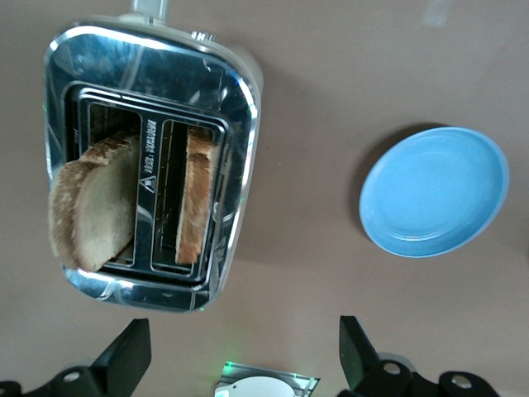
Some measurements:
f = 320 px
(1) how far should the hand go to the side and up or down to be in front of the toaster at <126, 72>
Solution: Move the gripper 8.3 centimeters left and 14.3 centimeters up.
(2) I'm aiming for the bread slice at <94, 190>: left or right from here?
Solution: Pretty sure it's left.
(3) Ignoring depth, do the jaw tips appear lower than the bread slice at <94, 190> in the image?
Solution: Yes.
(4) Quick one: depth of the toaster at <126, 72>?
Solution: Depth: 21.0 centimeters.
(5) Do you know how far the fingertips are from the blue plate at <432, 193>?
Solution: 38.6 centimeters, roughly.
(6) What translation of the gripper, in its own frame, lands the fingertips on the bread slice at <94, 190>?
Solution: The fingertips will meet the bread slice at <94, 190> after a gripper-frame move of 11.1 centimeters left, 6.5 centimeters up and 6.5 centimeters forward.
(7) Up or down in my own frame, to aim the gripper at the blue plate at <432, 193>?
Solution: In gripper coordinates, the vertical direction toward the blue plate at <432, 193> is up.
